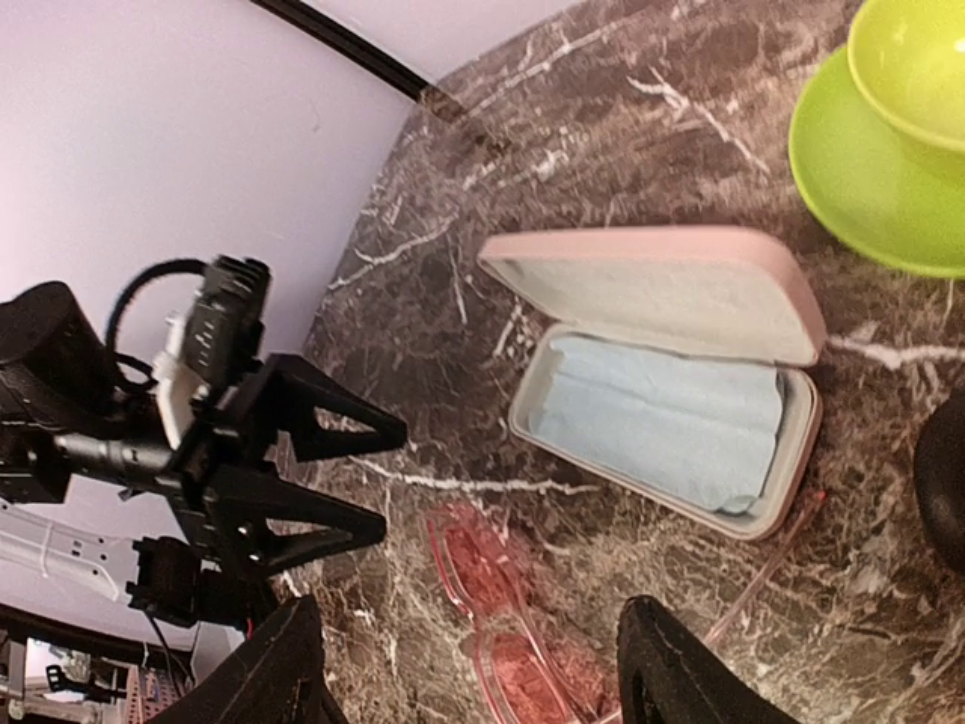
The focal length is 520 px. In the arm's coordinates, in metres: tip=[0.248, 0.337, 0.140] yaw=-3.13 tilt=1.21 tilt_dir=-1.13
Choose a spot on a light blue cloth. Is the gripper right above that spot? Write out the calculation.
Light blue cloth: at (685, 426)
Spot straight below the gripper: (724, 619)
Offset right in the image ≈ -0.001 m
Offset up in the image ≈ 0.086 m
Image right, in the arm's axes = (cos(yaw), sin(yaw)) = (cos(-3.13), sin(-3.13)) = (-1.000, -0.012)
Image up, in the arm's axes = (-sin(yaw), cos(yaw)) = (0.012, -1.000)
Move = offset right * image right + offset up * image up = -0.001 * (-1.000, -0.012) + 0.086 * (0.012, -1.000) = (0.002, -0.086) m
Target = tip + move = (0.248, 0.337) + (0.002, -0.086) = (0.250, 0.251) m
Length of the move = sqrt(0.002^2 + (-0.086)^2) = 0.086 m
Lined up (within 0.02 m)? 0.086 >= 0.02, so no
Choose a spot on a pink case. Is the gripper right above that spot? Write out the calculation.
Pink case: at (718, 293)
Spot straight below the gripper: (724, 619)
Offset right in the image ≈ 0.040 m
Offset up in the image ≈ 0.116 m
Image right, in the arm's axes = (cos(yaw), sin(yaw)) = (cos(-3.13), sin(-3.13)) = (-1.000, -0.012)
Image up, in the arm's axes = (-sin(yaw), cos(yaw)) = (0.012, -1.000)
Move = offset right * image right + offset up * image up = 0.040 * (-1.000, -0.012) + 0.116 * (0.012, -1.000) = (-0.039, -0.116) m
Target = tip + move = (0.248, 0.337) + (-0.039, -0.116) = (0.209, 0.221) m
Length of the move = sqrt((-0.039)^2 + (-0.116)^2) = 0.122 m
Lined up (within 0.02 m)? 0.122 >= 0.02, so no
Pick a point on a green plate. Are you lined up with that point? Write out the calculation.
Green plate: at (893, 210)
Spot straight below the gripper: (724, 619)
Offset right in the image ≈ 0.126 m
Offset up in the image ≈ 0.135 m
Image right, in the arm's axes = (cos(yaw), sin(yaw)) = (cos(-3.13), sin(-3.13)) = (-1.000, -0.012)
Image up, in the arm's axes = (-sin(yaw), cos(yaw)) = (0.012, -1.000)
Move = offset right * image right + offset up * image up = 0.126 * (-1.000, -0.012) + 0.135 * (0.012, -1.000) = (-0.124, -0.137) m
Target = tip + move = (0.248, 0.337) + (-0.124, -0.137) = (0.124, 0.200) m
Length of the move = sqrt((-0.124)^2 + (-0.137)^2) = 0.185 m
Lined up (within 0.02 m)? 0.185 >= 0.02, so no
